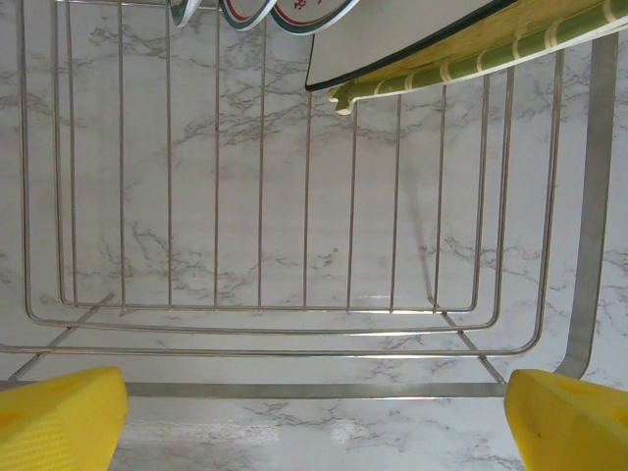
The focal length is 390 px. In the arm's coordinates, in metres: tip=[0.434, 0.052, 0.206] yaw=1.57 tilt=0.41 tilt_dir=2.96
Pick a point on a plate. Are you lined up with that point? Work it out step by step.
Plate: at (299, 17)
Going straight down, the gripper lands at: (298, 279)
Error right in the image ≈ -0.001 m
Error up in the image ≈ 0.154 m
Image right, in the arm's axes = (cos(yaw), sin(yaw)) = (cos(1.57), sin(1.57)) = (0.001, 1.000)
Image up, in the arm's axes = (-sin(yaw), cos(yaw)) = (-1.000, 0.001)
Move = error right * image right + error up * image up = -0.001 * (0.001, 1.000) + 0.154 * (-1.000, 0.001) = (-0.154, -0.001) m
Target = tip + move = (0.434, 0.052) + (-0.154, -0.001) = (0.280, 0.051) m
Length of the move = sqrt((-0.154)^2 + (-0.001)^2) = 0.154 m
Lined up (within 0.02 m)? 0.154 >= 0.02, so no
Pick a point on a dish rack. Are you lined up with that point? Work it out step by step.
Dish rack: at (119, 303)
Going straight down, the gripper lands at: (298, 279)
Error right in the image ≈ -0.130 m
Error up in the image ≈ -0.016 m
Image right, in the arm's axes = (cos(yaw), sin(yaw)) = (cos(1.57), sin(1.57)) = (0.001, 1.000)
Image up, in the arm's axes = (-sin(yaw), cos(yaw)) = (-1.000, 0.001)
Move = error right * image right + error up * image up = -0.130 * (0.001, 1.000) + (-0.016) * (-1.000, 0.001) = (0.016, -0.130) m
Target = tip + move = (0.434, 0.052) + (0.016, -0.130) = (0.450, -0.078) m
Length of the move = sqrt(0.016^2 + (-0.130)^2) = 0.131 m
Lined up (within 0.02 m)? 0.131 >= 0.02, so no
